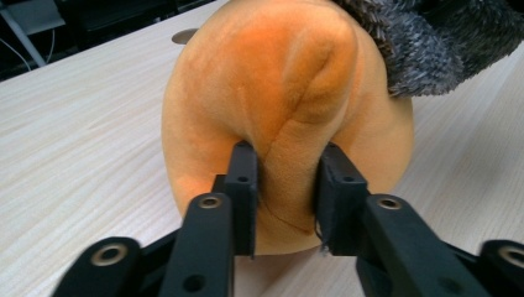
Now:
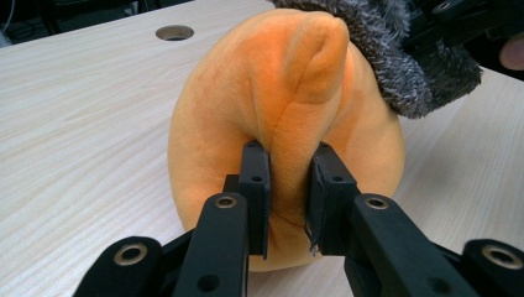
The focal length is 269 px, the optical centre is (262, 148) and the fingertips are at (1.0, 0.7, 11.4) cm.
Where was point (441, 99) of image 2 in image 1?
[474, 66]
